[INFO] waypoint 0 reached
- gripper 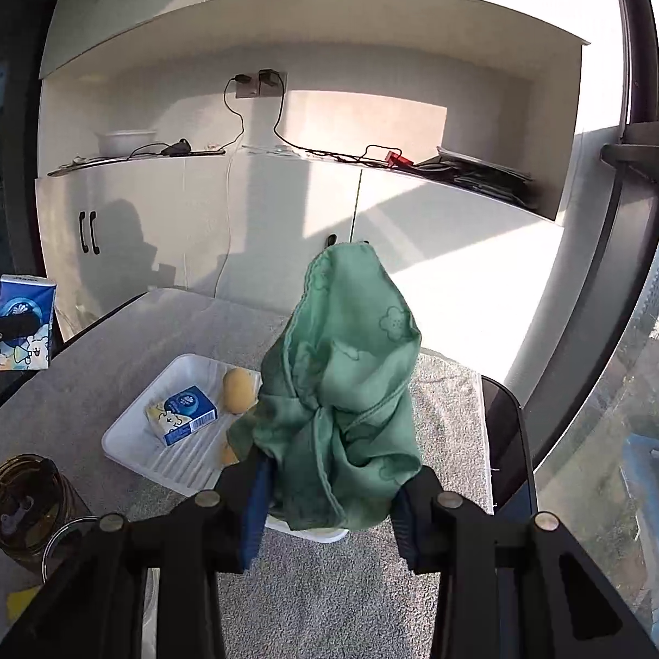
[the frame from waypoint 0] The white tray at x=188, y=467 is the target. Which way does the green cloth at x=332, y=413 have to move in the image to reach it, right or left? Left
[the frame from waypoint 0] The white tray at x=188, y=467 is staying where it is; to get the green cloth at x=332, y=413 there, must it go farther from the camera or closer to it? Farther
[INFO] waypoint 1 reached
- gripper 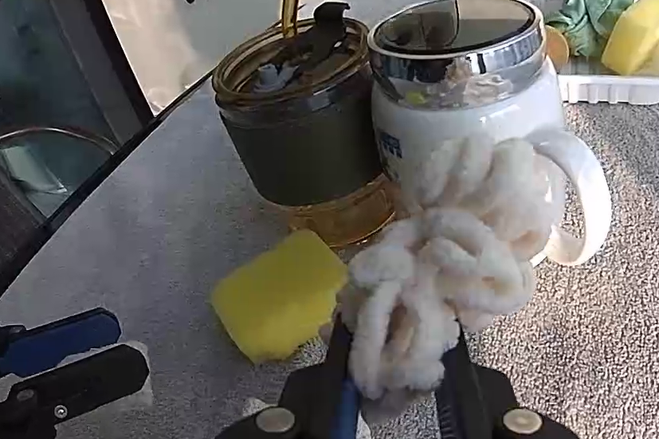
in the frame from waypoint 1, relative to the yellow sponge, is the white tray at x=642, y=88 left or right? Right
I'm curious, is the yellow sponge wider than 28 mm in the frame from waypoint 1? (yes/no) Yes
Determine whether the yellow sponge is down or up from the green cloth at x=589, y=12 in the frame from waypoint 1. Down
